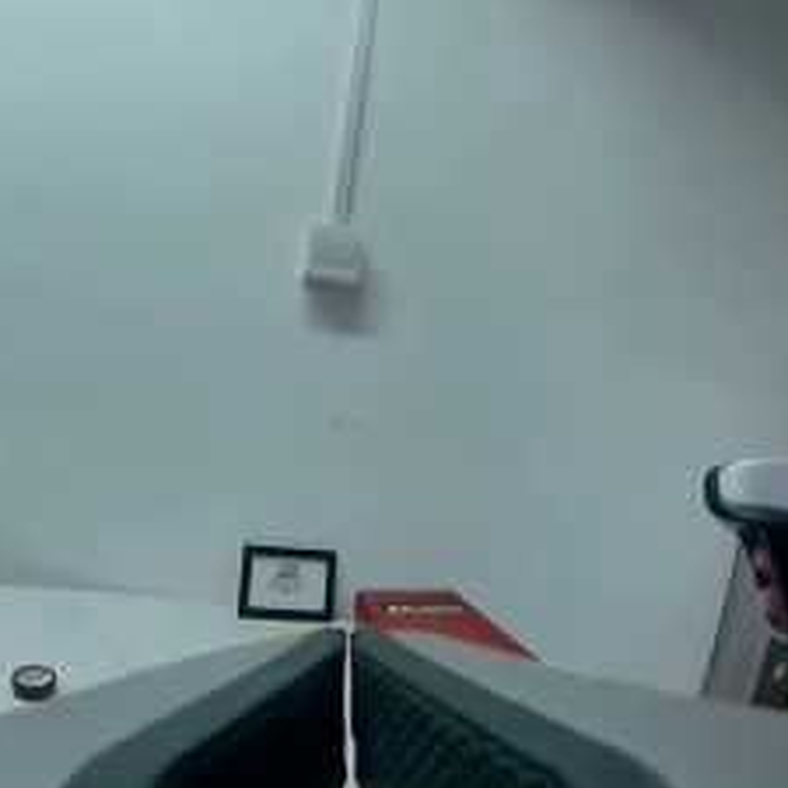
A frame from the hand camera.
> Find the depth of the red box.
73.7 cm
